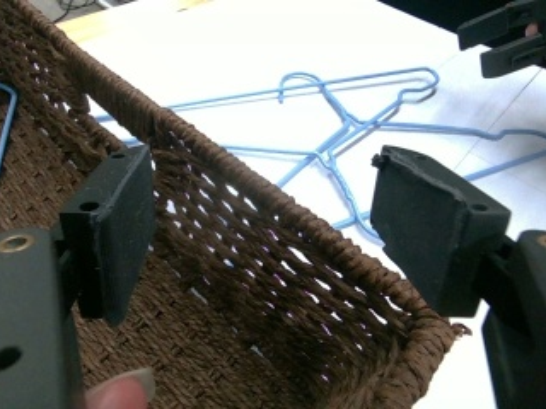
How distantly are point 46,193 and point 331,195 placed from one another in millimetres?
222

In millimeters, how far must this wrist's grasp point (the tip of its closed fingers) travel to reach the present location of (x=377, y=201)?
38

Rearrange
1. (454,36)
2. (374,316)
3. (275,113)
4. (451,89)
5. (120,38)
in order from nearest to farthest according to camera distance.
(374,316)
(275,113)
(120,38)
(451,89)
(454,36)

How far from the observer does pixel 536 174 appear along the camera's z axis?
37.5 cm

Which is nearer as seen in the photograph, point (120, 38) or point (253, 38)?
point (120, 38)

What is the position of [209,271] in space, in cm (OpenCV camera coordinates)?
(-3.6, 3.7, 20.2)

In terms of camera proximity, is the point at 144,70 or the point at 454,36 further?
the point at 454,36

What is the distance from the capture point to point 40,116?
0.303m

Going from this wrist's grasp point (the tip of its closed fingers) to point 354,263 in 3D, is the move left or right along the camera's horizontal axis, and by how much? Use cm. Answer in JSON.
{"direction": "right", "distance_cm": 3.3}

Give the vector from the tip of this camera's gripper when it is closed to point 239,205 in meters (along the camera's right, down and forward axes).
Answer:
(-0.010, 0.005, 0.056)

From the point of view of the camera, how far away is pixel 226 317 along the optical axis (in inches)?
8.98

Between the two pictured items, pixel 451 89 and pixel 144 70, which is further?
pixel 451 89

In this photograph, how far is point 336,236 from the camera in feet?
0.443

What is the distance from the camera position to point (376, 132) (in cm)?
37.9

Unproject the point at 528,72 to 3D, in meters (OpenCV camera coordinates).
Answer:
(0.331, -0.173, 0.512)

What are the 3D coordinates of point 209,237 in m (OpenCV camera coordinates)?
(-0.033, 0.017, 0.189)

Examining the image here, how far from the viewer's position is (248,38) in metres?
0.459

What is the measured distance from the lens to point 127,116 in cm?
19.1

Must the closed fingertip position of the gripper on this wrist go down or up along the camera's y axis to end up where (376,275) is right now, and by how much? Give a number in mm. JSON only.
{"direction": "down", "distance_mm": 28}

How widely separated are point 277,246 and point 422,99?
0.347 metres

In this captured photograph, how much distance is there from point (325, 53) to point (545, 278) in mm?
444

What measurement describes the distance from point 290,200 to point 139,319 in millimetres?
133

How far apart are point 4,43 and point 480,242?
0.344m

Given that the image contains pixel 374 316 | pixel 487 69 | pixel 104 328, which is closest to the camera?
pixel 374 316

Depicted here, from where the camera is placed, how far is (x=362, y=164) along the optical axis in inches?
13.57

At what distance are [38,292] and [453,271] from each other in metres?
0.083

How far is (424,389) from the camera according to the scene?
0.106m
